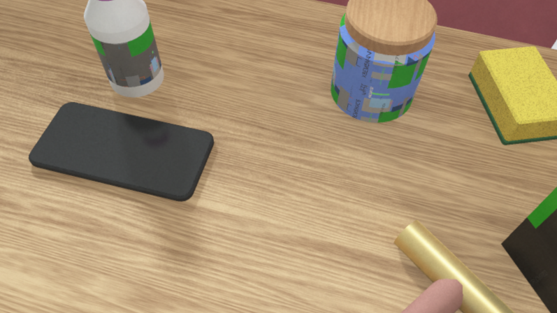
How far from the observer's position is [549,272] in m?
0.351

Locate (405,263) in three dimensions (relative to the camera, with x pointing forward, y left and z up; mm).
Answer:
(386, -103, -86)

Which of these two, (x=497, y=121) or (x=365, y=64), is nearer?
(x=365, y=64)

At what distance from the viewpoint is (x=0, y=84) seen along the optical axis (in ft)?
1.595

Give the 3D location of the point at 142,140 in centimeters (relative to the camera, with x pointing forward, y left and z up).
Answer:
(44.1, 12.4, 1.5)

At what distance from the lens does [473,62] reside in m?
0.515

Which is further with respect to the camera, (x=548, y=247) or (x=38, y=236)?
(x=38, y=236)

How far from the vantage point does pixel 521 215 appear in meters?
0.412

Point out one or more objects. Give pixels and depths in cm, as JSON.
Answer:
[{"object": "sponge", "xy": [521, 96], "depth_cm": 44.1}, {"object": "jar", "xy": [381, 52], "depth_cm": 38.9}, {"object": "bottle", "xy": [123, 38], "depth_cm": 41.8}, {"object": "phone", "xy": [124, 151], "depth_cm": 43.3}]

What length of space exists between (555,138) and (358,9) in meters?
0.232

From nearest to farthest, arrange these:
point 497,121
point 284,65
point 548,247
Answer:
point 548,247 < point 497,121 < point 284,65

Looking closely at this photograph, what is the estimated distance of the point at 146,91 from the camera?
47.9 cm

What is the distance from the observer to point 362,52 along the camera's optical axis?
39.9 centimetres

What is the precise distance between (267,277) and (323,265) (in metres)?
0.046

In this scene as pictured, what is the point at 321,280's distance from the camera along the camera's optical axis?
0.377 meters

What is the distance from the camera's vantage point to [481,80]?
0.477 metres

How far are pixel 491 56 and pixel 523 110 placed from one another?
0.069 meters

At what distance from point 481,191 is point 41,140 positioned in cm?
39.9
